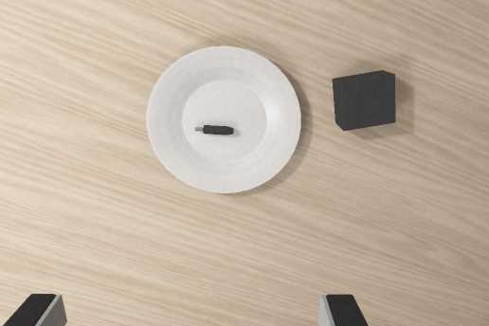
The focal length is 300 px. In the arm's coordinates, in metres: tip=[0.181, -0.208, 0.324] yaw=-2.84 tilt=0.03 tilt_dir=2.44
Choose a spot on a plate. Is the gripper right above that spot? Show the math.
Plate: at (228, 101)
Where the gripper would land: (224, 103)
Error right in the picture ≈ 0.006 m
Error up in the picture ≈ 0.001 m
Picture right, in the arm's axes = (cos(yaw), sin(yaw)) = (cos(-2.84), sin(-2.84)) = (-0.955, -0.297)
Picture up, in the arm's axes = (-sin(yaw), cos(yaw)) = (0.297, -0.955)
Move = error right * picture right + error up * picture up = 0.006 * (-0.955, -0.297) + 0.001 * (0.297, -0.955) = (-0.005, -0.003) m
New position = tip + move = (0.181, -0.208) + (-0.005, -0.003) = (0.176, -0.211) m
Length of the move = sqrt((-0.005)^2 + (-0.003)^2) = 0.006 m
Lined up (within 0.02 m)? 0.006 < 0.02, so yes
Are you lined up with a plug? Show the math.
Plug: at (215, 130)
Where the gripper would land: (224, 103)
Error right in the picture ≈ -0.011 m
Error up in the picture ≈ -0.032 m
Picture right, in the arm's axes = (cos(yaw), sin(yaw)) = (cos(-2.84), sin(-2.84)) = (-0.955, -0.297)
Picture up, in the arm's axes = (-sin(yaw), cos(yaw)) = (0.297, -0.955)
Move = error right * picture right + error up * picture up = -0.011 * (-0.955, -0.297) + (-0.032) * (0.297, -0.955) = (0.001, 0.034) m
New position = tip + move = (0.181, -0.208) + (0.001, 0.034) = (0.182, -0.174) m
Length of the move = sqrt(0.001^2 + 0.034^2) = 0.034 m
Lined up (within 0.02 m)? 0.034 >= 0.02, so no
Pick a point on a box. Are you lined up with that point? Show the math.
Box: at (364, 99)
Where the gripper would land: (224, 103)
Error right in the picture ≈ 0.159 m
Error up in the picture ≈ 0.010 m
Picture right, in the arm's axes = (cos(yaw), sin(yaw)) = (cos(-2.84), sin(-2.84)) = (-0.955, -0.297)
Picture up, in the arm's axes = (-sin(yaw), cos(yaw)) = (0.297, -0.955)
Move = error right * picture right + error up * picture up = 0.159 * (-0.955, -0.297) + 0.010 * (0.297, -0.955) = (-0.149, -0.057) m
New position = tip + move = (0.181, -0.208) + (-0.149, -0.057) = (0.032, -0.265) m
Length of the move = sqrt((-0.149)^2 + (-0.057)^2) = 0.160 m
Lined up (within 0.02 m)? 0.160 >= 0.02, so no
